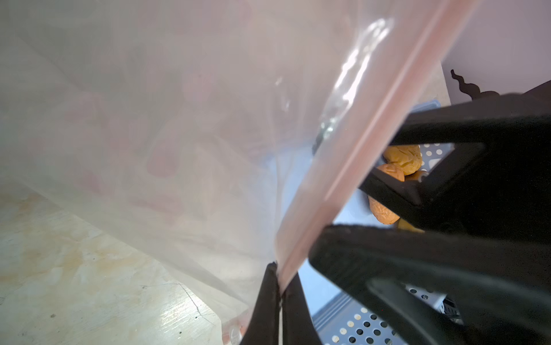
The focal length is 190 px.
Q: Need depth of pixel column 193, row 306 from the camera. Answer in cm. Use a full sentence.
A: Pixel column 193, row 306 has a depth from the camera of 20.6 cm.
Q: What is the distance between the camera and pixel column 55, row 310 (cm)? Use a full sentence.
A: The depth of pixel column 55, row 310 is 16.2 cm.
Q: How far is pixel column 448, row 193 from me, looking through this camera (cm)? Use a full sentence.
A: From the viewpoint of this photo, pixel column 448, row 193 is 9.2 cm away.
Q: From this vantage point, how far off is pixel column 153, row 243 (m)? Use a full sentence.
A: The z-distance from the camera to pixel column 153, row 243 is 0.196 m.
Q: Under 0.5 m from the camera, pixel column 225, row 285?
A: Yep
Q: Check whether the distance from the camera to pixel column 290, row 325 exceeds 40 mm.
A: Yep
